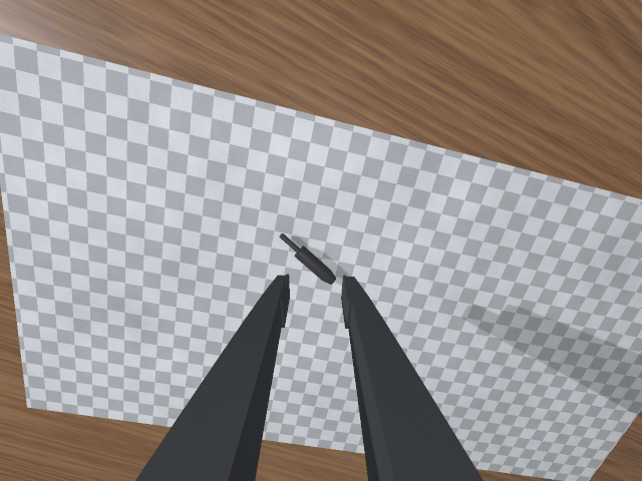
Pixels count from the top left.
In camera coordinates, the plug at (311, 262) has a depth of 16.8cm.
In camera coordinates, the surface at (116, 324) has a depth of 18.9cm.
In camera coordinates, the surface at (72, 261) has a depth of 17.4cm.
In camera coordinates, the surface at (186, 180) has a depth of 16.1cm.
In camera coordinates, the surface at (96, 14) has a depth of 13.6cm.
In camera coordinates, the surface at (359, 207) has a depth of 16.9cm.
